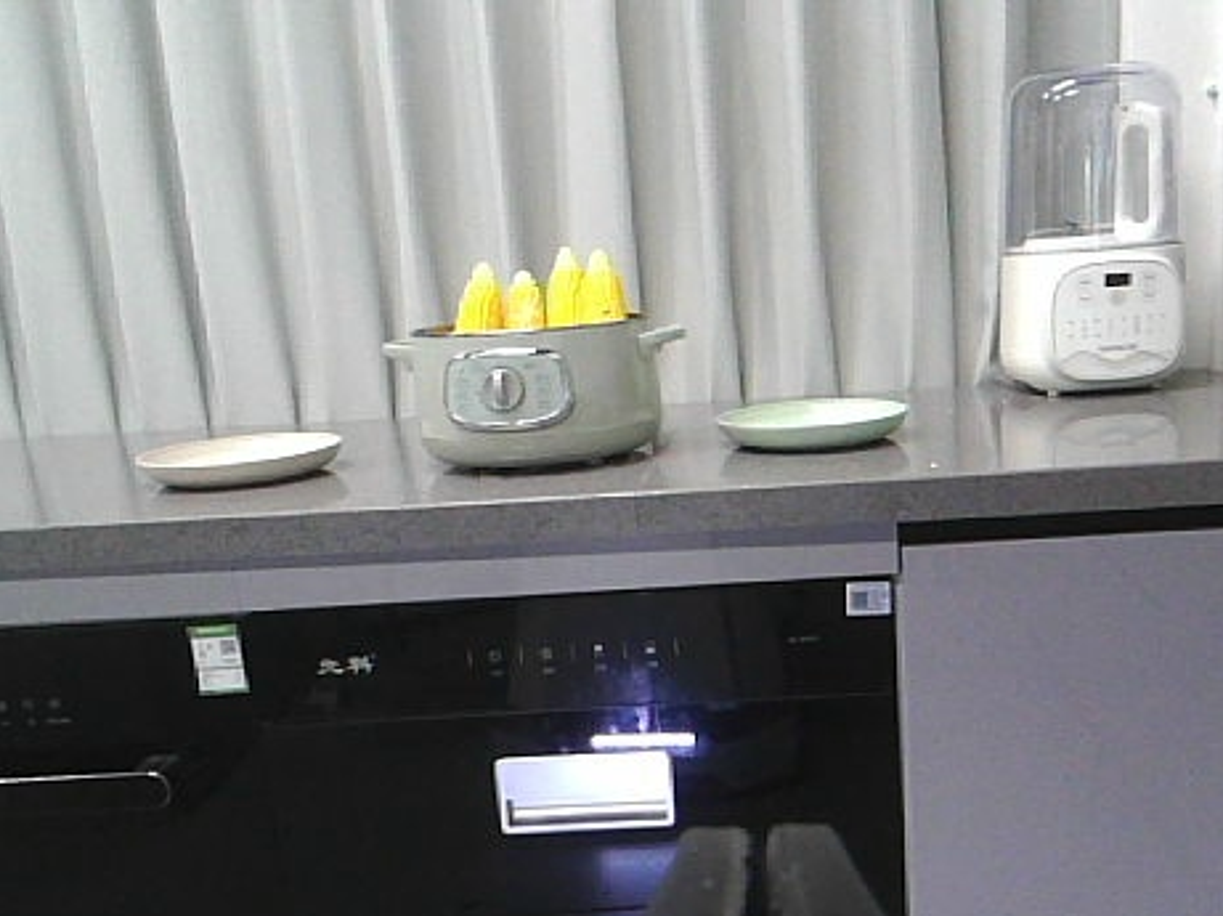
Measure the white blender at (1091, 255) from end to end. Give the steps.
Actual size ≈ 36.2 cm
Endpoints: (1091, 67), (1091, 388)
Size in the image = 388 − 67 = 321 px
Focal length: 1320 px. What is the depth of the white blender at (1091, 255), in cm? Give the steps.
Depth = focal length × actual size / size in the image = 1320 × 36.2 / 321 = 148.9 cm
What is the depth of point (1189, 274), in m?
1.671
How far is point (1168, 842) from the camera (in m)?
1.219
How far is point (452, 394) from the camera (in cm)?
122.2
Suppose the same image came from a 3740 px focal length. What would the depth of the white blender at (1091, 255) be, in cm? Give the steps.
Depth = focal length × actual size / size in the image = 3740 × 36.2 / 321 = 421.8 cm
